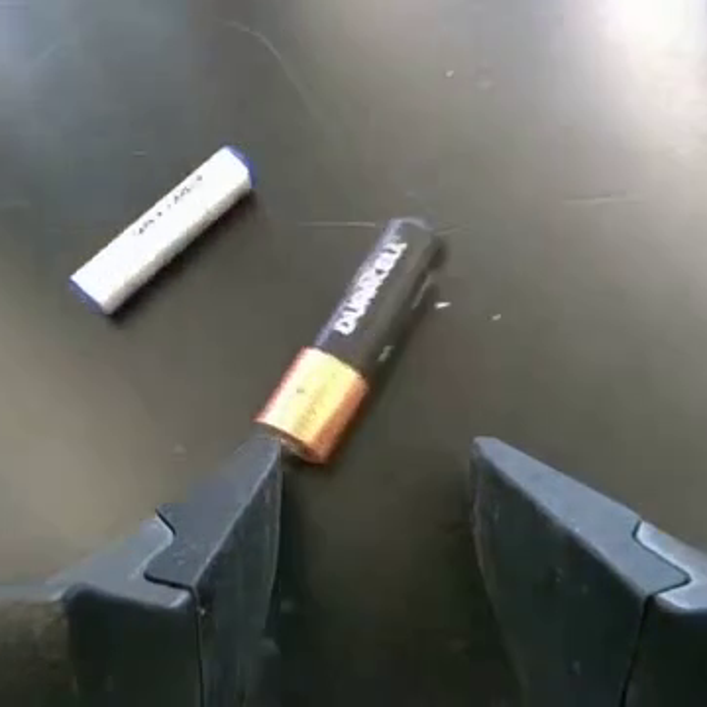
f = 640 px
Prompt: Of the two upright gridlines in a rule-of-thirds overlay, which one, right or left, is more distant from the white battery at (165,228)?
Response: right

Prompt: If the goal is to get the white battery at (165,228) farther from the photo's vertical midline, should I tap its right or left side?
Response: right

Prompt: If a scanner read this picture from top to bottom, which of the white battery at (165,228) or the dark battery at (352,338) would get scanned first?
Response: the white battery

